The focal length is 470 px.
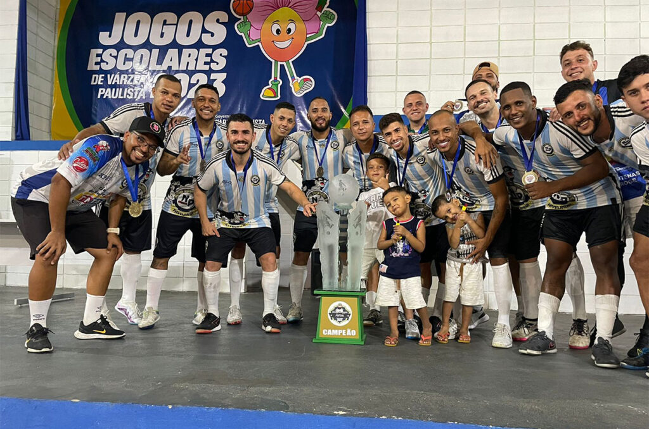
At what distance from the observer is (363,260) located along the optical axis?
3.70 metres

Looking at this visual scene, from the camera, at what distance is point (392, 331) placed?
9.75ft

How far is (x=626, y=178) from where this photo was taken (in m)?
2.75

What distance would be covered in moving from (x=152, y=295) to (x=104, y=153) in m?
1.23

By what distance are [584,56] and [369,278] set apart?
7.16ft

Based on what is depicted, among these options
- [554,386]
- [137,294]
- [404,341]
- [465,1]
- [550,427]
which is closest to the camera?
[550,427]

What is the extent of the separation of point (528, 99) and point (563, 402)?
1670 millimetres

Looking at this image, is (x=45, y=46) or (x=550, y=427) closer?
(x=550, y=427)

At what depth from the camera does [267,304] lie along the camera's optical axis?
11.1ft

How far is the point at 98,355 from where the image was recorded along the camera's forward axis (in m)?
2.52

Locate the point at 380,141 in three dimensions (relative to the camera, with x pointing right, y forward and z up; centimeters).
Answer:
(43, 367, 57)

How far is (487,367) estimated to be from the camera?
2387 mm

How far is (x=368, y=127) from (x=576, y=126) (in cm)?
147

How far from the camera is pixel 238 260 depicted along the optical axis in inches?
142

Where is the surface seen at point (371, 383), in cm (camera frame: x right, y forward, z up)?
(20, 206, -73)

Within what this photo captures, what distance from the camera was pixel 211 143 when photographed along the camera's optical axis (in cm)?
356

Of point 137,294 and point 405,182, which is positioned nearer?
point 405,182

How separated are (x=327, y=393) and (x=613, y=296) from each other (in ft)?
5.79

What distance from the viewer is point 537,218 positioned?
3125 mm

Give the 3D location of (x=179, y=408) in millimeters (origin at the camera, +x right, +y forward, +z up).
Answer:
(-517, 1685, -691)

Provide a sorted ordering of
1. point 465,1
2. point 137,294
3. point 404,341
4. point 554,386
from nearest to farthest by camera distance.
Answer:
point 554,386 < point 404,341 < point 137,294 < point 465,1

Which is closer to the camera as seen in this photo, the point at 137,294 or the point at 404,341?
the point at 404,341

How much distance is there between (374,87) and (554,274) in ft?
14.0
